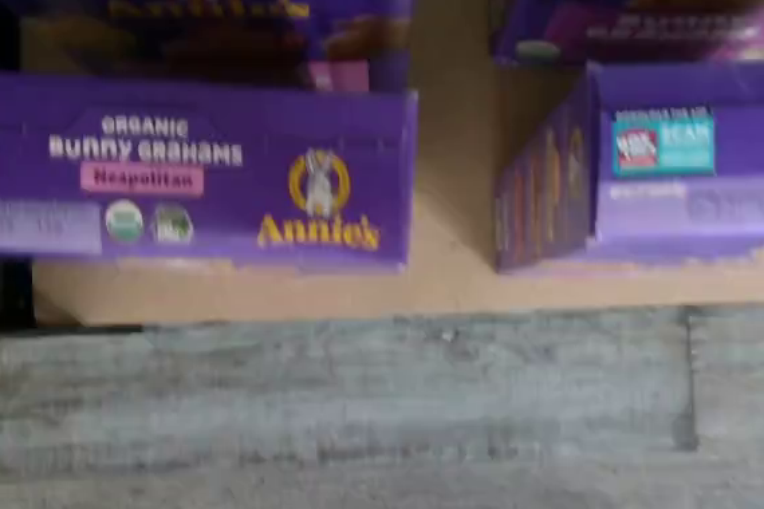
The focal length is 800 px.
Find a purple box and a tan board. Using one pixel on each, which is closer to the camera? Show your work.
Purple box: at (32, 165), depth ≈ 20.9 cm
Tan board: at (481, 110), depth ≈ 40.3 cm
Comparison: 20.9 < 40.3
Answer: purple box
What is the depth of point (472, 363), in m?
0.475
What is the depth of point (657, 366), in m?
0.468
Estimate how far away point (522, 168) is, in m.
0.318
